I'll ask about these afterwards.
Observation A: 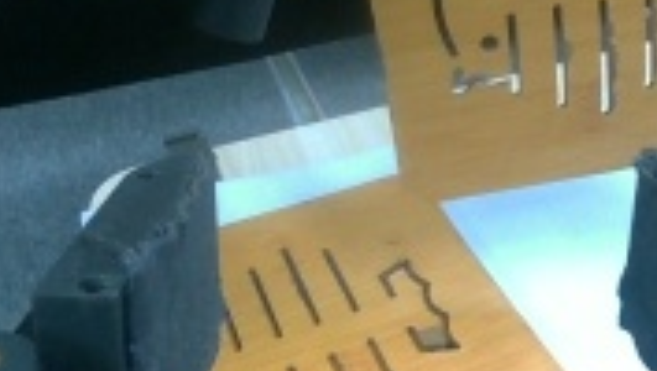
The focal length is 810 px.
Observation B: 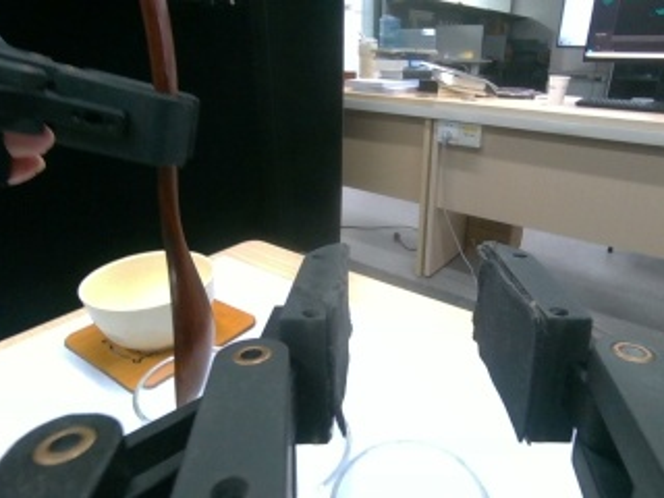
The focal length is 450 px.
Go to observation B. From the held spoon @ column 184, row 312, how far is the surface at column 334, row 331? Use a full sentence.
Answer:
The straight-line distance between the held spoon @ column 184, row 312 and the surface at column 334, row 331 is 0.126 m.
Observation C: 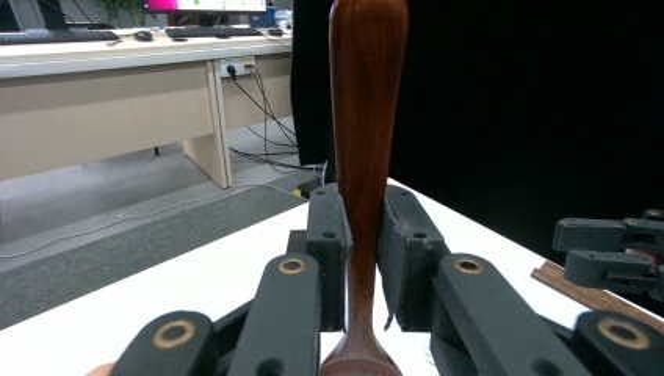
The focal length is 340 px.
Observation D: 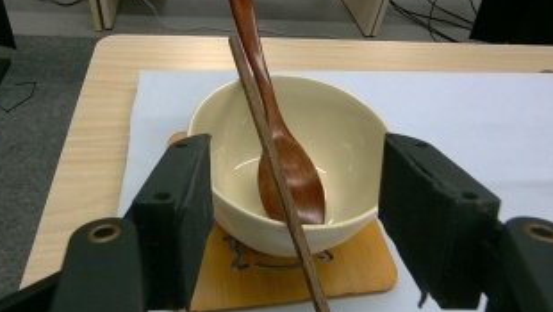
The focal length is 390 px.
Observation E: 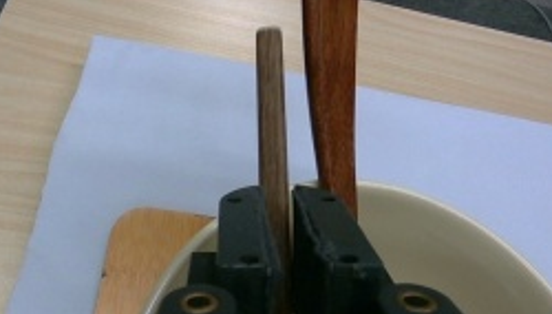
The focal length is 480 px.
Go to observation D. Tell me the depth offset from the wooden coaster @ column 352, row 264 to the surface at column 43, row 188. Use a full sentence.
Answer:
The additional distance from the camera to the surface at column 43, row 188, beyond the wooden coaster @ column 352, row 264, is 0.767 m.
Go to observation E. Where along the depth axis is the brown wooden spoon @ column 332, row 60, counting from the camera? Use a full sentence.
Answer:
The brown wooden spoon @ column 332, row 60 is at a depth of 0.110 m.
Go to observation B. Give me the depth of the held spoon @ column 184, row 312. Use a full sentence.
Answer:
The distance between the lens and the held spoon @ column 184, row 312 is 0.189 m.
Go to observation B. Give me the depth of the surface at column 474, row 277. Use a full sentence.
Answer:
The camera's distance to the surface at column 474, row 277 comes out to 1.974 m.
